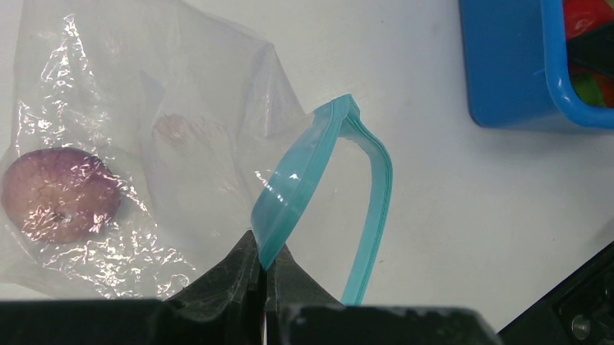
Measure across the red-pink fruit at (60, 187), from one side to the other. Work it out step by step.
True size: about 7.6 cm
Edges: (60, 148), (60, 242)
Size in the image = 242 - 148 = 94 px
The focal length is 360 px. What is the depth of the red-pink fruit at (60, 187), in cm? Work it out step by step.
Distance = focal length * true size / size in the image = 360 * 7.6 / 94 = 29.1 cm
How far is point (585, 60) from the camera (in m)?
0.298
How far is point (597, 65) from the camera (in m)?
0.294
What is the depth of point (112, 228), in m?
0.297
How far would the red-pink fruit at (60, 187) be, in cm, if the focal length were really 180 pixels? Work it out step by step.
Distance = focal length * true size / size in the image = 180 * 7.6 / 94 = 14.6 cm
